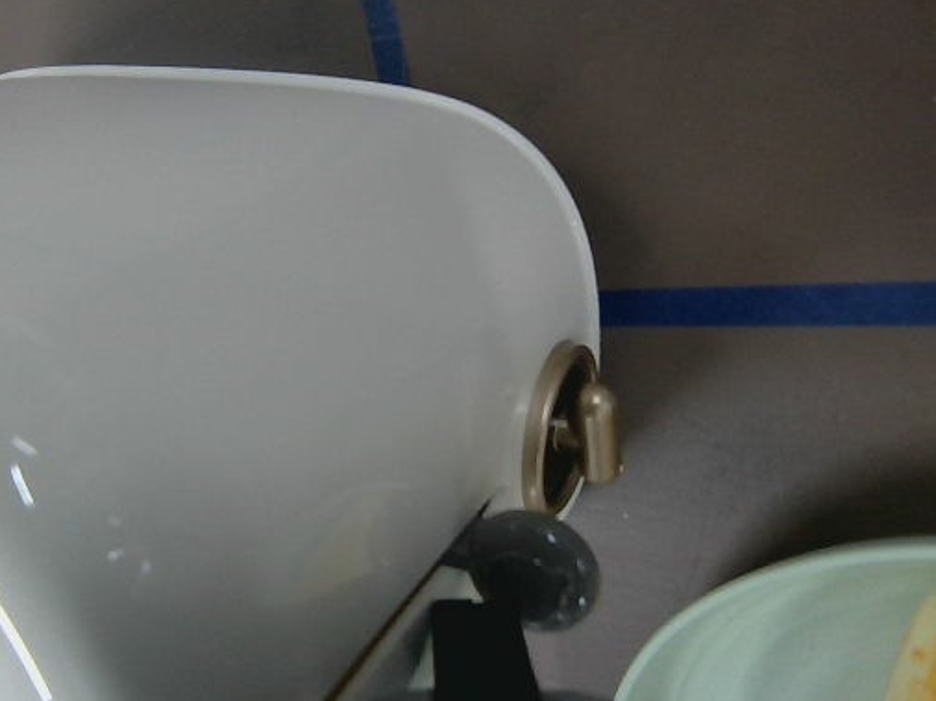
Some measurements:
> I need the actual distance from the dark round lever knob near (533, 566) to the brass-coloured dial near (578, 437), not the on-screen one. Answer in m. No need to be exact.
About 0.04 m apart.
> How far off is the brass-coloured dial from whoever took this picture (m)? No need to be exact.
About 0.19 m from the camera.
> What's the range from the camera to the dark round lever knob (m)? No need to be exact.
The dark round lever knob sits about 0.16 m away.
